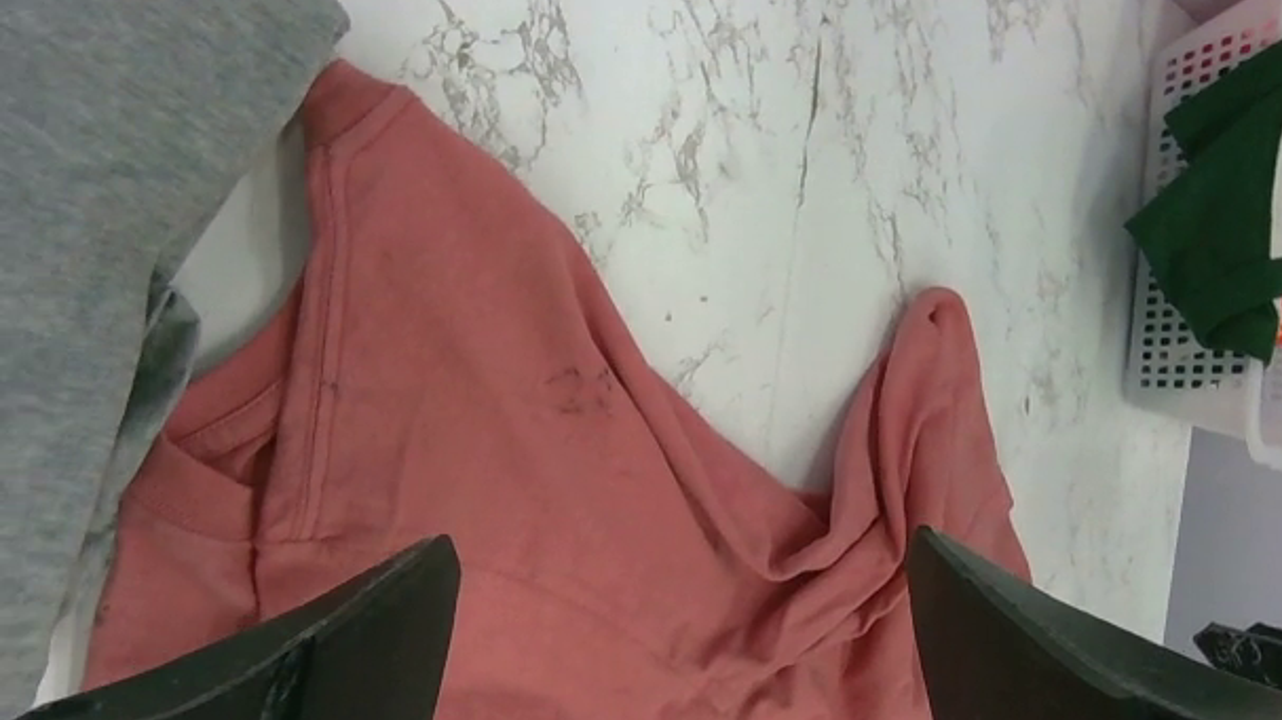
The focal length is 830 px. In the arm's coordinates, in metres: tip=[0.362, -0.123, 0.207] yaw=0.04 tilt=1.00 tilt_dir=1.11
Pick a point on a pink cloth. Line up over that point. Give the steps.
Pink cloth: pixel (683, 672)
Going straight down, the gripper lands at: (363, 483)
Offset right in the picture ~ 0.135 m
Offset up in the picture ~ -0.093 m
Picture right, in the arm's axes = (cos(yaw), sin(yaw)) = (cos(0.04), sin(0.04)) = (0.999, 0.040)
Picture up, in the arm's axes = (-sin(yaw), cos(yaw)) = (-0.040, 0.999)
Move = offset right * picture right + offset up * picture up = 0.135 * (0.999, 0.040) + (-0.093) * (-0.040, 0.999) = (0.139, -0.088) m
Target = tip + move = (0.362, -0.123) + (0.139, -0.088) = (0.501, -0.211) m
Distance to move = sqrt(0.139**2 + (-0.088)**2) = 0.165 m
Lined up to begin with (within 0.02 m)? 0.165 >= 0.02, so no
